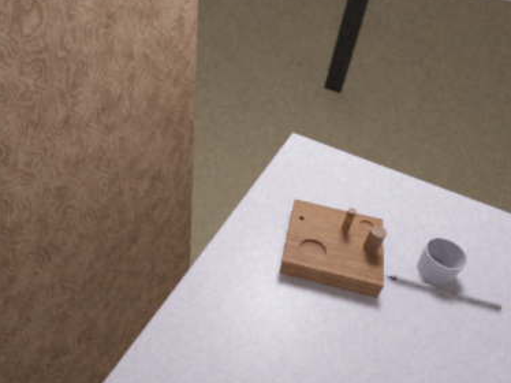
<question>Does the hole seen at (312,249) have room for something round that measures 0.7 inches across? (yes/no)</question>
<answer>Yes</answer>
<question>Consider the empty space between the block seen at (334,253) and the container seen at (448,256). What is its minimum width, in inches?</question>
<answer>2.0</answer>
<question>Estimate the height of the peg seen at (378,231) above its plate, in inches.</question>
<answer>1.4</answer>
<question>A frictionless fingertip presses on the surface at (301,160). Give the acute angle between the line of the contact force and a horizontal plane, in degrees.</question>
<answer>90</answer>
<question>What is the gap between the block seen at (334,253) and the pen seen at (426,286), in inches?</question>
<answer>0.3</answer>
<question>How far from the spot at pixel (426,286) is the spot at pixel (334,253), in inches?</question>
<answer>5.0</answer>
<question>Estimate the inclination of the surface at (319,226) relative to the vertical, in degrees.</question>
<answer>90</answer>
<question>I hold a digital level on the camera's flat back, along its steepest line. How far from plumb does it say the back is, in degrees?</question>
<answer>43</answer>
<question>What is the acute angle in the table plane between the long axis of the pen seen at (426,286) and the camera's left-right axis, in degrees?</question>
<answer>13</answer>
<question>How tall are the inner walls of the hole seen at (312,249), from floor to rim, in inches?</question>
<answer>0.2</answer>
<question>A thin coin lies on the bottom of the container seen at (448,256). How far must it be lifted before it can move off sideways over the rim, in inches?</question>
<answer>1.3</answer>
